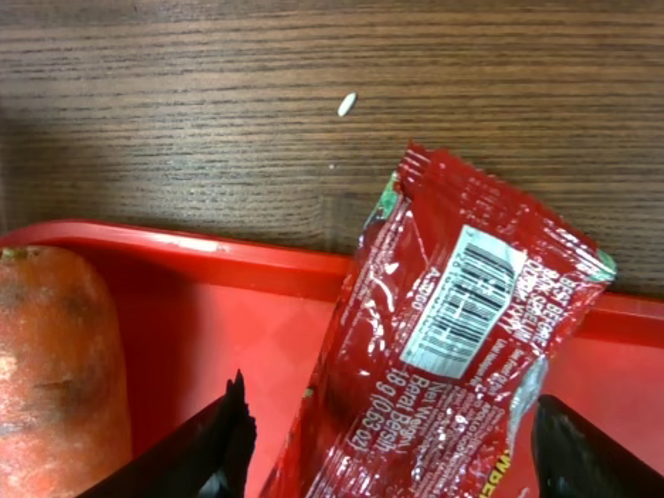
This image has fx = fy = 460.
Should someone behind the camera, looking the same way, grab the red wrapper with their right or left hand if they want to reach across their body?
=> left
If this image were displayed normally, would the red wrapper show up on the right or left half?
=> right
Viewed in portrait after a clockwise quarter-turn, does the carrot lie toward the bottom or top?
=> top
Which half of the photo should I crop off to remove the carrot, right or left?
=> left
